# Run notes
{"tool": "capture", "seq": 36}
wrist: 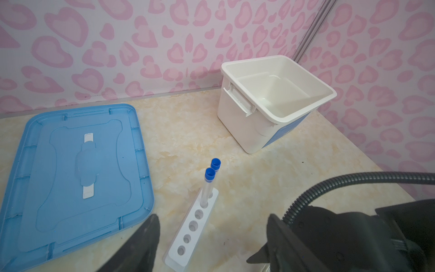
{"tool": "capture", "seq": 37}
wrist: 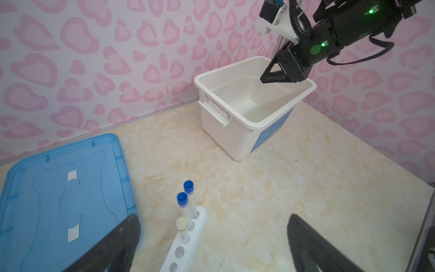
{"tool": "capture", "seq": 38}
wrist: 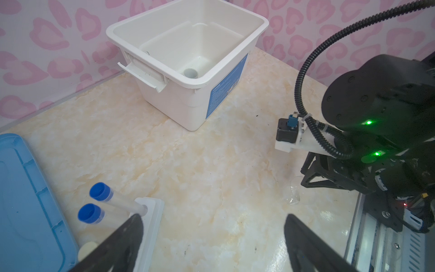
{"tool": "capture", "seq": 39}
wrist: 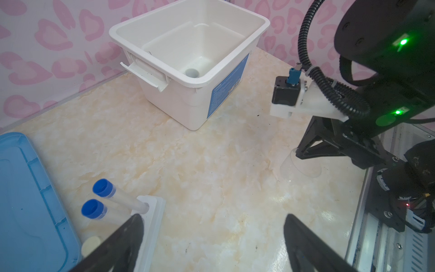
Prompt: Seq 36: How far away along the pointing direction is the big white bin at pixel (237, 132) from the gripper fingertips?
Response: 36.6cm

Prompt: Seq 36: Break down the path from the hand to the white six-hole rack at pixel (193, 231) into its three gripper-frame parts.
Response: left 3.2cm / down 18.7cm / forward 11.7cm

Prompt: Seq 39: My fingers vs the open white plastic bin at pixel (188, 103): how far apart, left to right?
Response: left 4.3cm

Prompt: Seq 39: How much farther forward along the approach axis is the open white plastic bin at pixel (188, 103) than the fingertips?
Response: 24.2cm

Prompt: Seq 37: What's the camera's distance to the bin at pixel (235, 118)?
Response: 34.2cm

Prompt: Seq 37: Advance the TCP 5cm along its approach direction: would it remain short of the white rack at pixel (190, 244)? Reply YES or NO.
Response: YES

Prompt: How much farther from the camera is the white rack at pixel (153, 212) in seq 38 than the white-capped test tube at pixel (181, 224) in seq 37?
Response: 5.5cm

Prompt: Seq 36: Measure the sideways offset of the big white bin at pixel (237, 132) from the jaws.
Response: right 8.5cm

